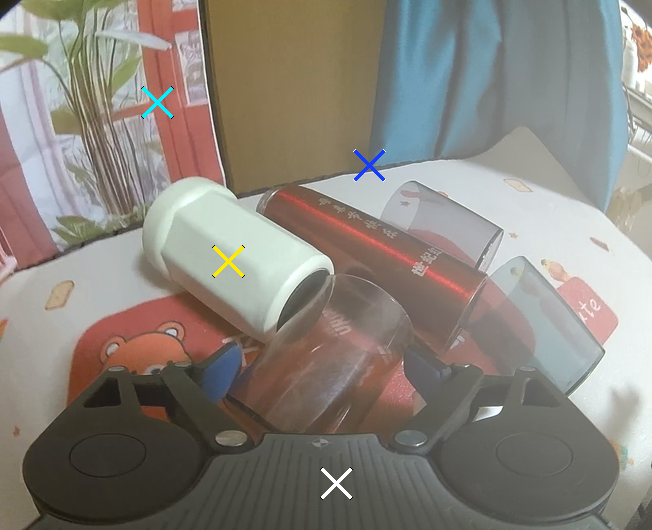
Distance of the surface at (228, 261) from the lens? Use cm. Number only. 17.6
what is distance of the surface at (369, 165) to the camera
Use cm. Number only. 44.9
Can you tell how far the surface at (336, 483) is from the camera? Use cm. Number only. 4.7
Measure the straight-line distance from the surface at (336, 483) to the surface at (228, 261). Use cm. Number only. 14.9
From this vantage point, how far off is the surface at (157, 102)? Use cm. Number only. 40.6
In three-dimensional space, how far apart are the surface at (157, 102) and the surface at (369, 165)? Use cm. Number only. 38.1
